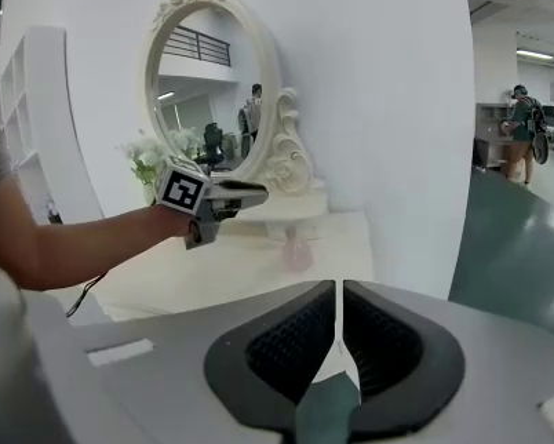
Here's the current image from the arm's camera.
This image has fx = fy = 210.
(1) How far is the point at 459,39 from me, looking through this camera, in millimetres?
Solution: 319
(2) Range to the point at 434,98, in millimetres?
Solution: 452
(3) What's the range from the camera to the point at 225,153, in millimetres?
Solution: 777
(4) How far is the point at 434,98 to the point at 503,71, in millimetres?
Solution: 4274
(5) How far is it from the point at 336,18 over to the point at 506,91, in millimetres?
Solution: 4427
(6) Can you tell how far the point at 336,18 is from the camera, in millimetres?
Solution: 418
